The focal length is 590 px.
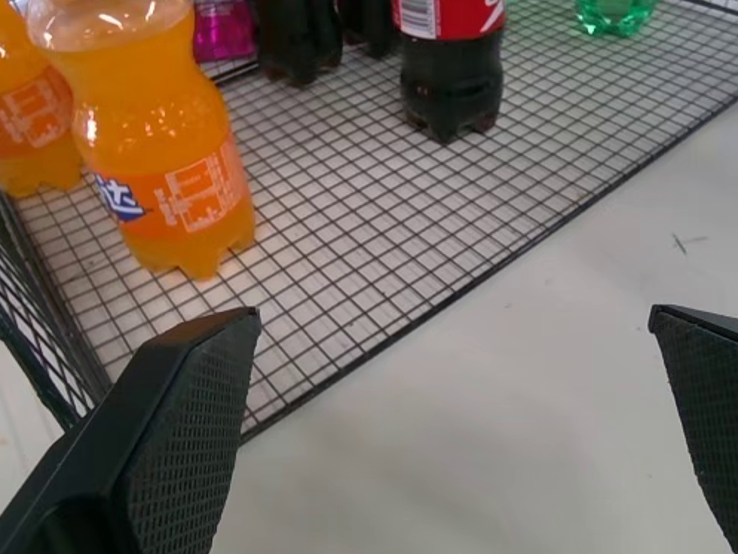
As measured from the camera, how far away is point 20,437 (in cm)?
23.7

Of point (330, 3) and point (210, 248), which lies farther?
point (330, 3)

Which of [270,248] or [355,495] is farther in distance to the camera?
[270,248]

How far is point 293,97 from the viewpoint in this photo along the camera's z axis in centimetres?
39.6

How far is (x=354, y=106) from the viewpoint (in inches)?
15.04

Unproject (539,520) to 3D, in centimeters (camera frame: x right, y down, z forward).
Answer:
(5.6, 8.1, 19.0)

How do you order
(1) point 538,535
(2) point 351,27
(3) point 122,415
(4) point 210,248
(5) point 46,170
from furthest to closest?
1. (2) point 351,27
2. (5) point 46,170
3. (4) point 210,248
4. (1) point 538,535
5. (3) point 122,415

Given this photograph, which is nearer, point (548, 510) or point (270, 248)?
point (548, 510)

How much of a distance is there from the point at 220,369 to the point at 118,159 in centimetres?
18.1

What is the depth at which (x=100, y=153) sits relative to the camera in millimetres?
239

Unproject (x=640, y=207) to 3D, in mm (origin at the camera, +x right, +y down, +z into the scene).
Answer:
(138, -35, 289)

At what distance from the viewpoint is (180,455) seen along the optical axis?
7.1 centimetres

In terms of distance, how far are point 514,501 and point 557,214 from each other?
152mm

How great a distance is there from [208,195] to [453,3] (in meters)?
0.15

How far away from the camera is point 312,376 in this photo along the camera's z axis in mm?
240

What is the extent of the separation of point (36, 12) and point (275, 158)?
0.510 ft

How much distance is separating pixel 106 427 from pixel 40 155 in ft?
1.04

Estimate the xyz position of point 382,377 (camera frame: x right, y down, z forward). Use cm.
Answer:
(0.5, 4.1, 23.6)

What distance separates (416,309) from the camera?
25.9cm

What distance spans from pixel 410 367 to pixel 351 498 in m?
0.06

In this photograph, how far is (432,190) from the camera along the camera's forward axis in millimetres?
315

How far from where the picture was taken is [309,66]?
0.39 meters

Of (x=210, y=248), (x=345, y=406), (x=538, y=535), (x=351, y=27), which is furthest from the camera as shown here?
(x=351, y=27)
